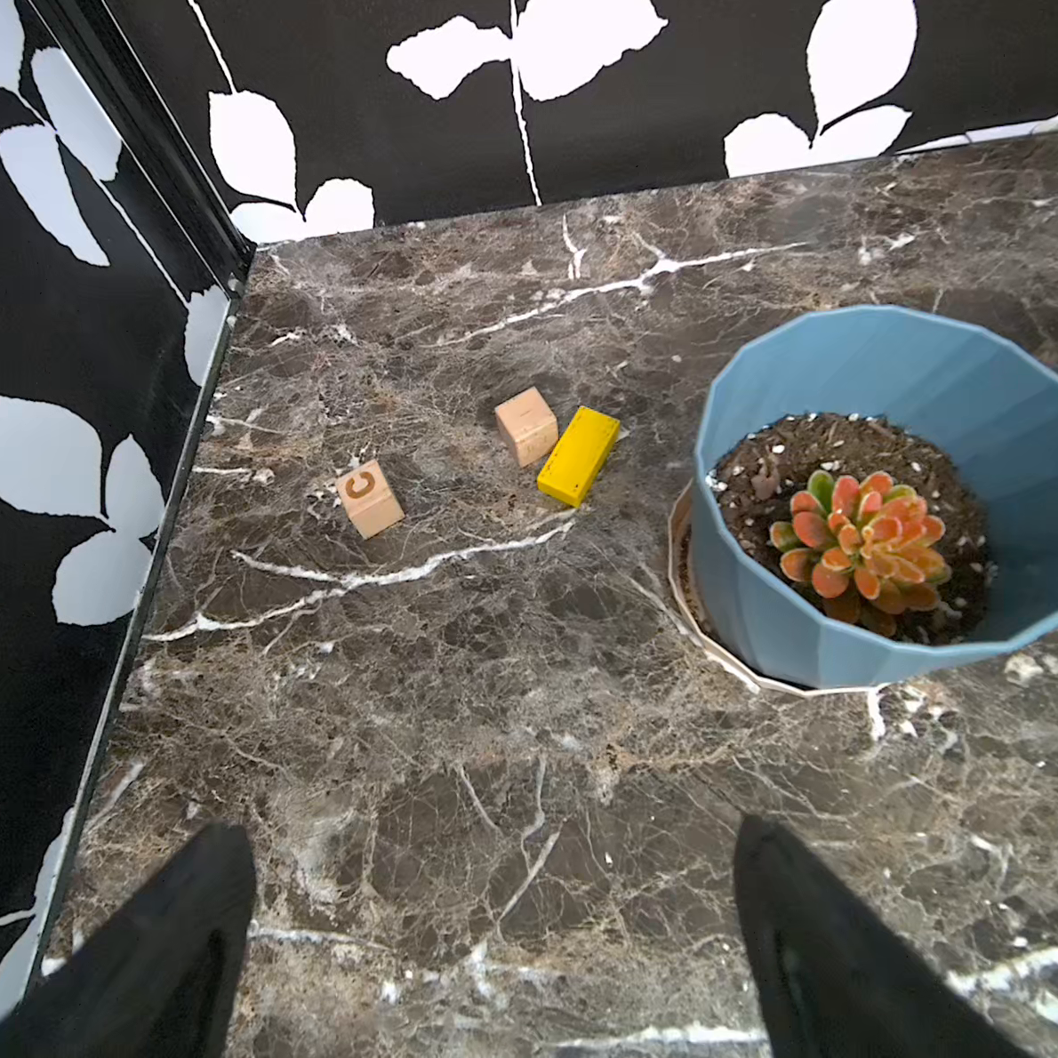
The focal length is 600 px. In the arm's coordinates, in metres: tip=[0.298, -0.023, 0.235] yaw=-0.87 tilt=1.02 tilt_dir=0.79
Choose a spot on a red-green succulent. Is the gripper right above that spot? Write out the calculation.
Red-green succulent: at (858, 537)
Spot straight below the gripper: (564, 879)
Offset right in the picture ≈ 0.127 m
Offset up in the picture ≈ 0.104 m
Picture right, in the arm's axes = (cos(yaw), sin(yaw)) = (cos(-0.87), sin(-0.87)) = (0.645, -0.764)
Picture up, in the arm's axes = (-sin(yaw), cos(yaw)) = (0.764, 0.645)
Move = offset right × picture right + offset up × picture up = 0.127 × (0.645, -0.764) + 0.104 × (0.764, 0.645) = (0.161, -0.030) m
Target = tip + move = (0.298, -0.023) + (0.161, -0.030) = (0.459, -0.053) m
Distance to move = √(0.161² + (-0.030)²) = 0.164 m
Lined up (within 0.02 m)? 0.164 ≥ 0.02, so no
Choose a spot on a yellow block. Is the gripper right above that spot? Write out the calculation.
Yellow block: at (591, 433)
Spot straight below the gripper: (564, 879)
Offset right in the picture ≈ 0.034 m
Offset up in the picture ≈ 0.228 m
Picture right, in the arm's axes = (cos(yaw), sin(yaw)) = (cos(-0.87), sin(-0.87)) = (0.645, -0.764)
Picture up, in the arm's axes = (-sin(yaw), cos(yaw)) = (0.764, 0.645)
Move = offset right × picture right + offset up × picture up = 0.034 × (0.645, -0.764) + 0.228 × (0.764, 0.645) = (0.196, 0.121) m
Target = tip + move = (0.298, -0.023) + (0.196, 0.121) = (0.494, 0.098) m
Distance to move = √(0.196² + 0.121²) = 0.230 m
Lined up (within 0.02 m)? 0.230 ≥ 0.02, so no
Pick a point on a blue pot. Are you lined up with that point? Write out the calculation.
Blue pot: at (924, 371)
Spot straight below the gripper: (564, 879)
Offset right in the picture ≈ 0.172 m
Offset up in the picture ≈ 0.173 m
Picture right, in the arm's axes = (cos(yaw), sin(yaw)) = (cos(-0.87), sin(-0.87)) = (0.645, -0.764)
Picture up, in the arm's axes = (-sin(yaw), cos(yaw)) = (0.764, 0.645)
Move = offset right × picture right + offset up × picture up = 0.172 × (0.645, -0.764) + 0.173 × (0.764, 0.645) = (0.243, -0.020) m
Target = tip + move = (0.298, -0.023) + (0.243, -0.020) = (0.541, -0.043) m
Distance to move = √(0.243² + (-0.020)²) = 0.244 m
Lined up (within 0.02 m)? 0.244 ≥ 0.02, so no
